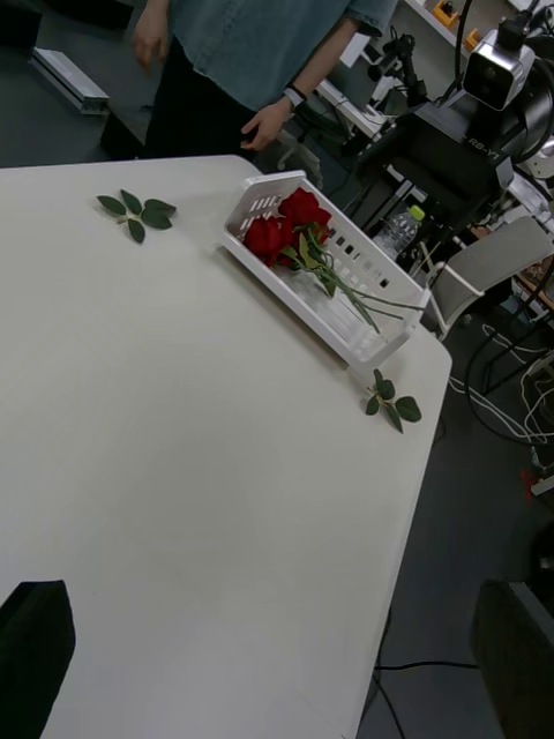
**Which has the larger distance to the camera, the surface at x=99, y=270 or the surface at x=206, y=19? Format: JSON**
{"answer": "surface at x=206, y=19"}

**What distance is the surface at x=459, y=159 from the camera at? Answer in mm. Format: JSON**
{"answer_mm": 395}

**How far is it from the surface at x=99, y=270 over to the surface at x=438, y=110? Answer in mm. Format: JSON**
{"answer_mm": 425}

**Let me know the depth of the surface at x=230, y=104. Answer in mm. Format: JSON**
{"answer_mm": 1244}

